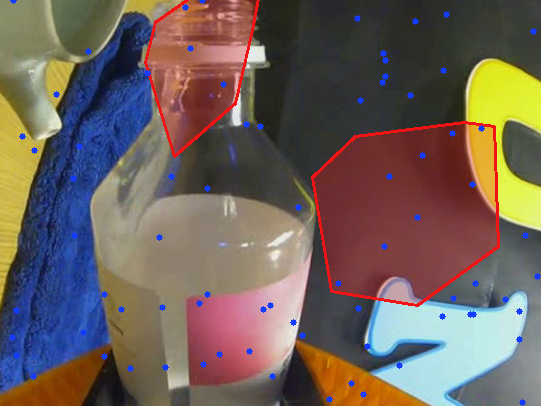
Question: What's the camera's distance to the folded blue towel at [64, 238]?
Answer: 288 millimetres

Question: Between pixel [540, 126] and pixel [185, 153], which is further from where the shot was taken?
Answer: pixel [540, 126]

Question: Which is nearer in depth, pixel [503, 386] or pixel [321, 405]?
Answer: pixel [321, 405]

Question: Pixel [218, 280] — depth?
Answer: 82 millimetres

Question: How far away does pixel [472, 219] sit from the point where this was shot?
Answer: 508 millimetres

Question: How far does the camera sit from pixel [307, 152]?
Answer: 492 millimetres

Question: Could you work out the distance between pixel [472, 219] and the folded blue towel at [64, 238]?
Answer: 492 millimetres

